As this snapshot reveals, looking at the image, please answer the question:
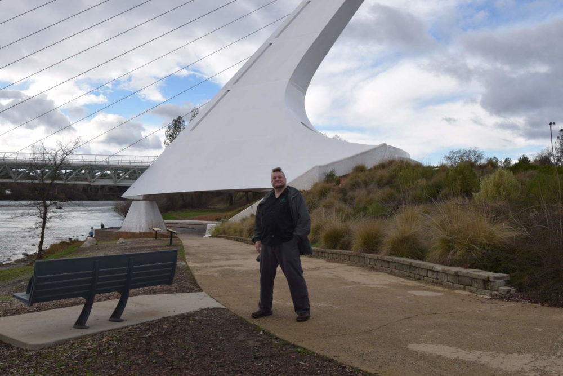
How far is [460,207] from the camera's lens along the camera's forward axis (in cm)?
795

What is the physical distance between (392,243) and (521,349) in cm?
436

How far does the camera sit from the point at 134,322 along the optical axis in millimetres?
4277

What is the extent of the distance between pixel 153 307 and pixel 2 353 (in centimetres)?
160

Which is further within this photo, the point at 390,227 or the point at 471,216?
the point at 390,227

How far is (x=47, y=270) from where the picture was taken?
3.71m

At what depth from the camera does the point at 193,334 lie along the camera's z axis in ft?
13.1

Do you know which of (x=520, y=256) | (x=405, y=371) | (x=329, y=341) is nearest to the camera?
(x=405, y=371)

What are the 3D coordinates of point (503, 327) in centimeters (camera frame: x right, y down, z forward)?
(196, 123, 416)

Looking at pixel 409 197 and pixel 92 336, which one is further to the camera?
pixel 409 197

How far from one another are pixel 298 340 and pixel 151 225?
21.4 meters

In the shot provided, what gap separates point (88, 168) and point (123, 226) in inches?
697

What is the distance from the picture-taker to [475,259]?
625cm

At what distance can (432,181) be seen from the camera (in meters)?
13.9

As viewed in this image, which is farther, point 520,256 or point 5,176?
point 5,176

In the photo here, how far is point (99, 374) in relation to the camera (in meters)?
3.13

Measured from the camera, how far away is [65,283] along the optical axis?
3859 mm

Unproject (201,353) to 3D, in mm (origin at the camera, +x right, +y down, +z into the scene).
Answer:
(-598, 1242, 3541)

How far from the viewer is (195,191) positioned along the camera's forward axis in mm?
21453

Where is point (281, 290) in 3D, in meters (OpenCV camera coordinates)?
(0.00, 1.36, 6.25)

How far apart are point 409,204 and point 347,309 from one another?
5907 mm

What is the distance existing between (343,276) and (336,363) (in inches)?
160

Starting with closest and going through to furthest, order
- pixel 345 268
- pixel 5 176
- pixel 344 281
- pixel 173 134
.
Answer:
pixel 344 281
pixel 345 268
pixel 5 176
pixel 173 134
